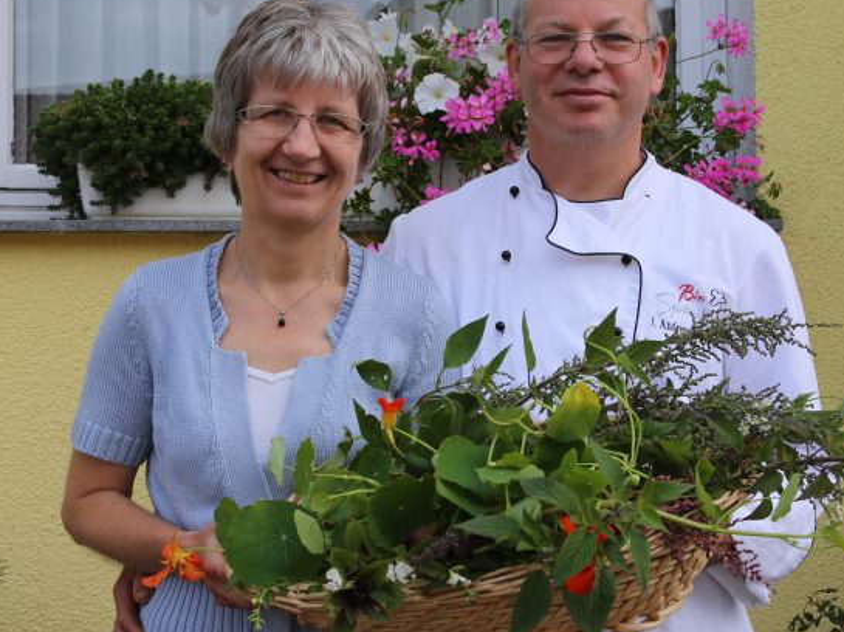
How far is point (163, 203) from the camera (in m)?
3.619
